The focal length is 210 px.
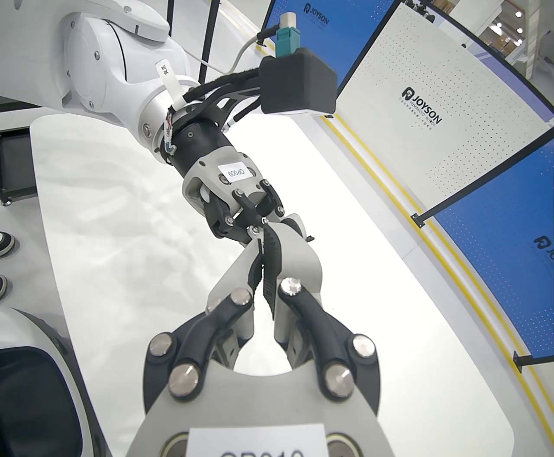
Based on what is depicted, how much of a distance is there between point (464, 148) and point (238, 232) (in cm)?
197.9

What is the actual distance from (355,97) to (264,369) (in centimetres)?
219.2

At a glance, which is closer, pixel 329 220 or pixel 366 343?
pixel 366 343

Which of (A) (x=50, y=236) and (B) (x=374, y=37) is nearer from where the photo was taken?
(A) (x=50, y=236)

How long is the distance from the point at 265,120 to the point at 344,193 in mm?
279

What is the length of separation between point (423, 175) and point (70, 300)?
2.159m

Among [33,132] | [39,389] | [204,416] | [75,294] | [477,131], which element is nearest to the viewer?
[204,416]

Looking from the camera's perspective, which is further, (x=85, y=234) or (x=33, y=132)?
(x=33, y=132)

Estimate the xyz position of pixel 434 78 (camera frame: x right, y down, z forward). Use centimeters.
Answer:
(120.7, -105.5, 131.7)

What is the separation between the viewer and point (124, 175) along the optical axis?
0.322m

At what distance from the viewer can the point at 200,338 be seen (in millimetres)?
69

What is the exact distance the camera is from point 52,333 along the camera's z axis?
1.387 feet

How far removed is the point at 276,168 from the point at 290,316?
42.0cm

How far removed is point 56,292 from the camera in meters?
0.607

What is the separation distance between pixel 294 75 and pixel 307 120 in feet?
6.959

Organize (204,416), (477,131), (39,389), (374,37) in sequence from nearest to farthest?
(204,416), (39,389), (477,131), (374,37)

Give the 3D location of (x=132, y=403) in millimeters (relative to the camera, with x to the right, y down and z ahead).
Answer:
(-132, 176, 207)

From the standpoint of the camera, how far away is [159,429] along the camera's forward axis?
0.169 ft

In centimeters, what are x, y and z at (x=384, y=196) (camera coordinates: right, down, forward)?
(110.7, -28.8, 186.9)

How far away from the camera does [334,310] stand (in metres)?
0.348

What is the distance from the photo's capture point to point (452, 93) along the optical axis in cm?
128.5

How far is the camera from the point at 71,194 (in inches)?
10.96

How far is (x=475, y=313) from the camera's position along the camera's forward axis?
1.613 m
